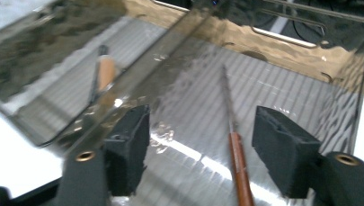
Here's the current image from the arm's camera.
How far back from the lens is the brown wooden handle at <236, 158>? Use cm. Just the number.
18.6
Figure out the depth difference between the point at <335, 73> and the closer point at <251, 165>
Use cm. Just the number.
4.3
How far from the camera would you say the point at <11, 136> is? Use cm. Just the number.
23.4
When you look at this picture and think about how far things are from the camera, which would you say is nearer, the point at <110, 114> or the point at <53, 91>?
point at <110, 114>
